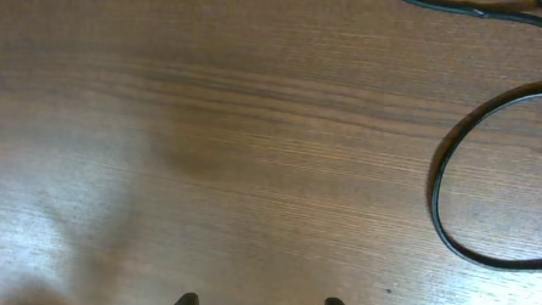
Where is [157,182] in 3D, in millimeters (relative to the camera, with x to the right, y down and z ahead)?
(-108, 29, 371)

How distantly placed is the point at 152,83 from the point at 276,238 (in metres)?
0.177

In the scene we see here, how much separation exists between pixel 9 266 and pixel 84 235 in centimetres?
12.6

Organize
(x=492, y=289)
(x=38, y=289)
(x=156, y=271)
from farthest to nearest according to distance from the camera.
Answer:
(x=38, y=289) → (x=156, y=271) → (x=492, y=289)

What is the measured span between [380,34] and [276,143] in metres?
0.117

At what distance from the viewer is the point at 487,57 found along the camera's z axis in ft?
0.922

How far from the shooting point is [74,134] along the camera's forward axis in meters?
0.383

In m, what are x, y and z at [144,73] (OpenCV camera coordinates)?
(-0.113, -0.070, 0.351)

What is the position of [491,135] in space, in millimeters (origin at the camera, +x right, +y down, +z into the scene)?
(161, -12, 290)

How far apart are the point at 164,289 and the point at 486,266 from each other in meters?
0.296

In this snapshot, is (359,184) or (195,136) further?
(195,136)

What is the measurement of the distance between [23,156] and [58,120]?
6.4 cm

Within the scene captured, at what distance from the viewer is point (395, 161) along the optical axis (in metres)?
0.311

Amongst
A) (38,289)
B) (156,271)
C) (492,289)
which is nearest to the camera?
(492,289)

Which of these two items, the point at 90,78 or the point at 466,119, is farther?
the point at 90,78

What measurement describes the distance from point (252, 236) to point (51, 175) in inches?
8.70

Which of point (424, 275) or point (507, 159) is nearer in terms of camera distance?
point (507, 159)

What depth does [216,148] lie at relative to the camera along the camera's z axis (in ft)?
1.141

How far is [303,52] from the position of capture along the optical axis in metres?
0.312

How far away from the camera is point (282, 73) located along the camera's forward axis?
32.0cm

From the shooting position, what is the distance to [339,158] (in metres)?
0.322

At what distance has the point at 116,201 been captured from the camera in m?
0.387

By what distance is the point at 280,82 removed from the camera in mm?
322
